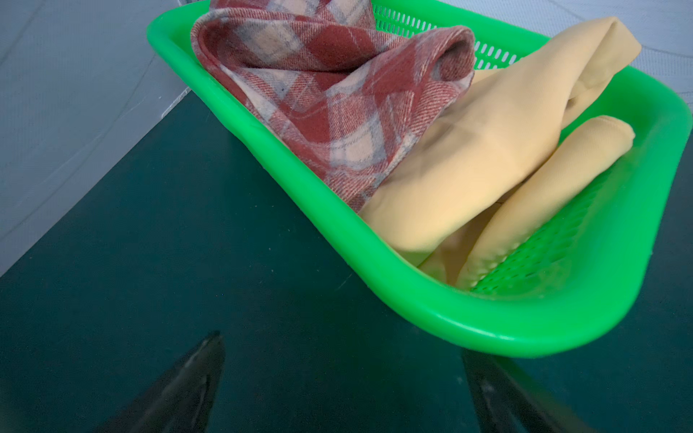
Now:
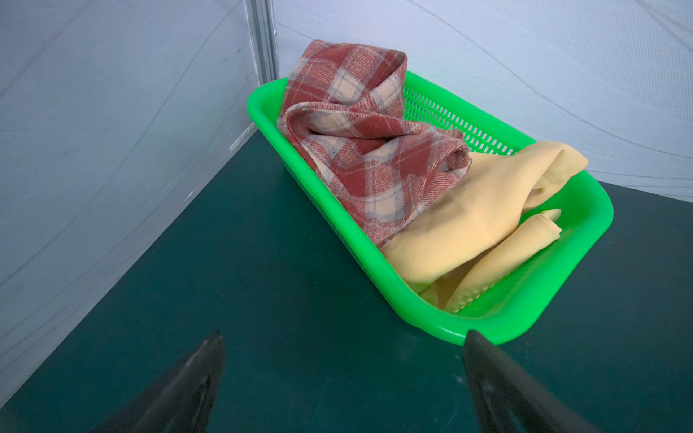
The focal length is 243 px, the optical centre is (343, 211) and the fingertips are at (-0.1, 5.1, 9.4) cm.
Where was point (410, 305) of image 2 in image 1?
[401, 285]
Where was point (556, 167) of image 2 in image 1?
[599, 56]
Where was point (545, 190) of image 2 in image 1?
[579, 100]
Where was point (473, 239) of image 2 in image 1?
[492, 174]
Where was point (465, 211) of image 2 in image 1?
[475, 137]
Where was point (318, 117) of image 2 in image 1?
[250, 34]
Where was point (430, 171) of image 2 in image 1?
[419, 79]
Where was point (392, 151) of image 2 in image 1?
[363, 77]
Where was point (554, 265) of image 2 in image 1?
[634, 193]
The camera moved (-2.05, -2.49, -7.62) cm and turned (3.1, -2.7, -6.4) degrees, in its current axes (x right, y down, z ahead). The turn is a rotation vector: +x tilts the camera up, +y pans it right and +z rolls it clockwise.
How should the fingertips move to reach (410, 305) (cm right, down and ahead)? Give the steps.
In image 1: (401, 285)
Lens distortion: small
Corrected for the turn = (401, 285) rotated by (-3.1, 2.7, 6.4) degrees = (405, 307)
Parallax in x = 405 - 410 = -5 px, too small to triangulate
Depth: about 15.3 cm
Right of the camera: about 4.2 cm
Down from the camera: about 5.5 cm
Offset = (right, down, depth) - fingertips = (4.2, 5.5, 15.3) - (-0.1, 5.1, 9.4) = (4.3, 0.4, 5.9) cm
Is that point where the fingertips would close? no
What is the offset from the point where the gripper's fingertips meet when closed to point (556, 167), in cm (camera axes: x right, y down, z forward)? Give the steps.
In image 1: (599, 56)
Lens distortion: small
Corrected for the turn = (599, 56) rotated by (-3.1, 2.7, 6.4) degrees = (632, 97)
Parallax in x = 632 - 556 = 76 px
Pixels from centre = 632 - 343 = 289 px
Depth = (focal length * move right - pixels from centre * move ahead) / parallax = (243 * (-2.05) - 289 * (-7.62)) / 76 = (-498.15 - (-2202.18)) / 76 = 1704.03 / 76 = 22.4 cm
Right of the camera: about 19.7 cm
Down from the camera: about -3.8 cm
Offset = (right, down, depth) - fingertips = (19.7, -3.8, 22.4) - (-0.1, 5.1, 9.4) = (19.8, -8.9, 13.0) cm
Is that point where the fingertips would close? no
